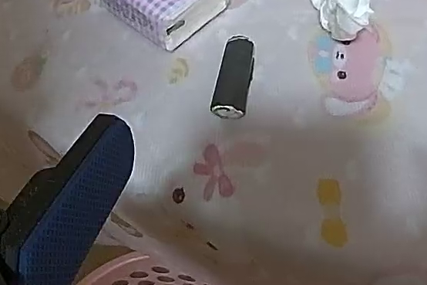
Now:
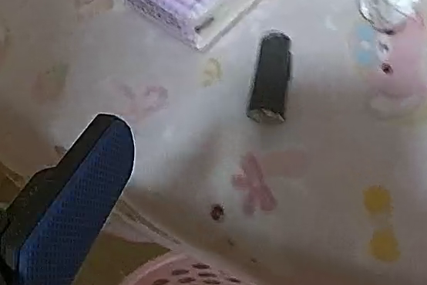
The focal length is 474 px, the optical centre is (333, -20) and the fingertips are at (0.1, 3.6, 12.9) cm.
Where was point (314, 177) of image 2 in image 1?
[271, 167]
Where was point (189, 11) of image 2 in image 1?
[162, 13]
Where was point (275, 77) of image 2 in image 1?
[238, 77]
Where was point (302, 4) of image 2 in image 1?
[267, 15]
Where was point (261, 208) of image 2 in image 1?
[220, 193]
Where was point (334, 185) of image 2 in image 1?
[289, 176]
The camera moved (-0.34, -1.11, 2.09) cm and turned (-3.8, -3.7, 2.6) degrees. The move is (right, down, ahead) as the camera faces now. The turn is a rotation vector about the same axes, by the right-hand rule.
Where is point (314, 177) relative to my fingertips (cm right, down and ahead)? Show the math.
Match in image 1: (271, 167)
Lens distortion: large, but it mostly cancels out here
Corrected for the turn = (271, 167) rotated by (3.8, 3.7, -2.6) degrees = (311, 132)
Disparity in y = 132 − 177 = -45 px
Pixels from centre = 132 − (-20) = 152 px
Depth = (focal length × move down − pixels from centre × move ahead) ÷ disparity = (474 × (-1.11) − 152 × 2.09) ÷ (-45) = (-526.14 − 317.68) ÷ (-45) = -843.82 ÷ (-45) = 18.8 cm
Right of the camera ≈ -0.8 cm
Down from the camera ≈ 8.3 cm
From the fingertips = (right, down, depth) − fingertips = (-0.8, 8.3, 18.8) − (0.1, 3.6, 12.9) = (-0.9, 4.7, 5.9) cm
Is that point where the fingertips would close? no
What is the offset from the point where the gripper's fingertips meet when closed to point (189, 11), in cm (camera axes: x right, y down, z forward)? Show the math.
Match in image 1: (162, 13)
Lens distortion: small
Corrected for the turn = (162, 13) rotated by (3.8, 3.7, -2.6) degrees = (197, -12)
Disparity in y = -12 − 11 = -23 px
Pixels from centre = -12 − (-20) = 8 px
Depth = (focal length × move down − pixels from centre × move ahead) ÷ disparity = (474 × (-1.11) − 8 × 2.09) ÷ (-23) = (-526.14 − 16.72) ÷ (-23) = -542.86 ÷ (-23) = 23.6 cm
Right of the camera ≈ -7.4 cm
Down from the camera ≈ 1.6 cm
From the fingertips = (right, down, depth) − fingertips = (-7.4, 1.6, 23.6) − (0.1, 3.6, 12.9) = (-7.5, -2.0, 10.7) cm
Is that point where the fingertips would close? no
